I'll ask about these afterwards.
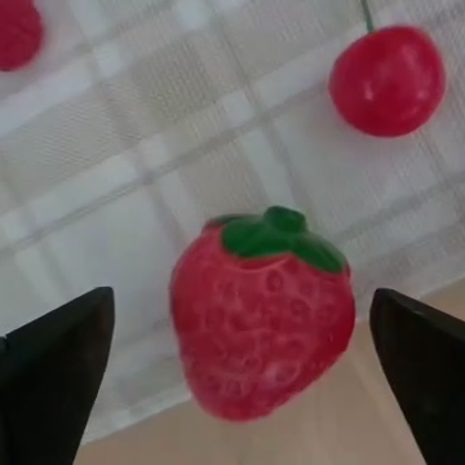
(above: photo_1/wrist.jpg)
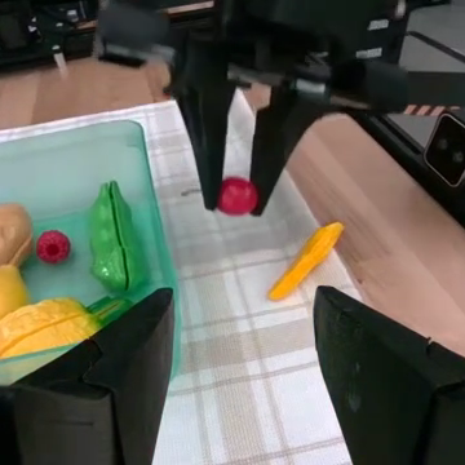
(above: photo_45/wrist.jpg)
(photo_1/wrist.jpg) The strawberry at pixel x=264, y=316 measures 1.5 inches across.
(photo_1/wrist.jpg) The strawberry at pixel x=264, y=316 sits 3.1 inches from the camera.
